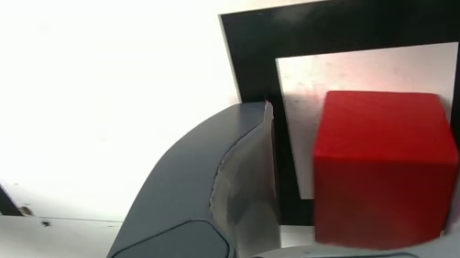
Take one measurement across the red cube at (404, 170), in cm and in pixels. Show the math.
Physical span ≈ 3.8 cm
Edge pixels: (313, 170), (456, 170)
Span in the image = 456 − 313 = 143 px
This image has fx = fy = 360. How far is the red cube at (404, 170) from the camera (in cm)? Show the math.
Distance = focal length × physical span ÷ span in the image = 360 × 3.8 ÷ 143 = 9.6 cm
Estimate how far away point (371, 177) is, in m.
0.10
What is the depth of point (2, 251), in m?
0.27
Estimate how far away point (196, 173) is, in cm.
8.8
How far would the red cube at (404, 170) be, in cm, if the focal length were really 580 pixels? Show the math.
Distance = focal length × physical span ÷ span in the image = 580 × 3.8 ÷ 143 = 15.4 cm
